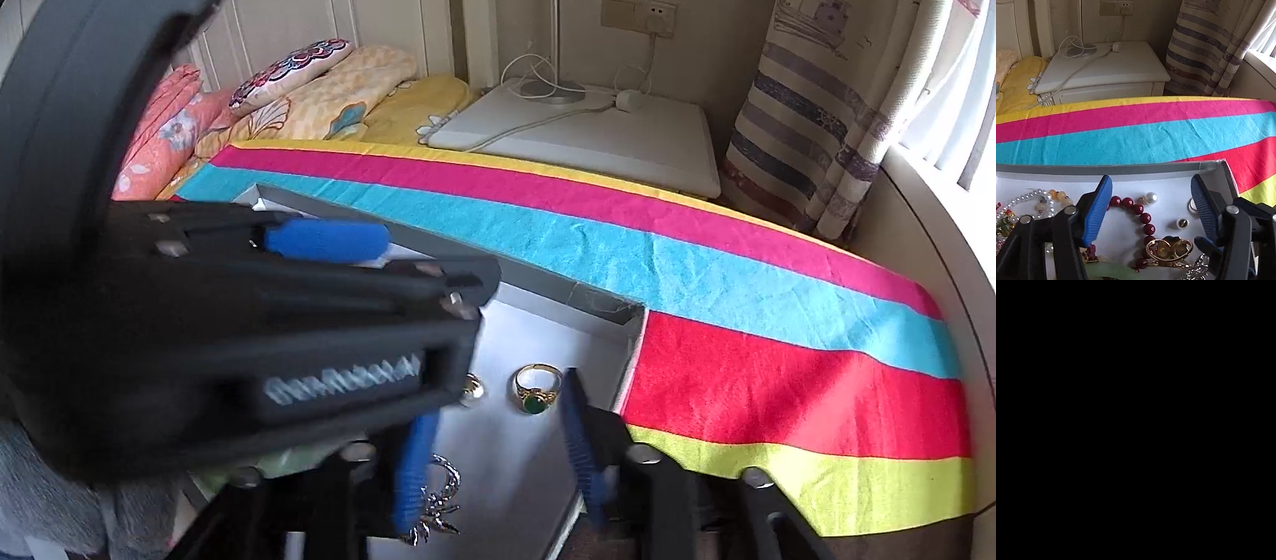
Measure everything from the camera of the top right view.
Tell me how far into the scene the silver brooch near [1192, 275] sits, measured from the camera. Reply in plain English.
It's about 0.108 m away.

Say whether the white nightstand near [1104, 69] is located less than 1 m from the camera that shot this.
Yes.

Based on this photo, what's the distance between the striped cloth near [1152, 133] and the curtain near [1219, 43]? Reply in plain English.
Best guess: 0.554 m.

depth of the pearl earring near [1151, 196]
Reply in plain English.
0.159 m or so.

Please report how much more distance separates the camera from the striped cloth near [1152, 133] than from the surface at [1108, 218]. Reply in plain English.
Around 0.073 m, I think.

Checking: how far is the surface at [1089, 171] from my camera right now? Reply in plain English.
About 0.158 m.

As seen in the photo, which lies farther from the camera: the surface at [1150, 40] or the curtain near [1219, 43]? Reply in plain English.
the surface at [1150, 40]

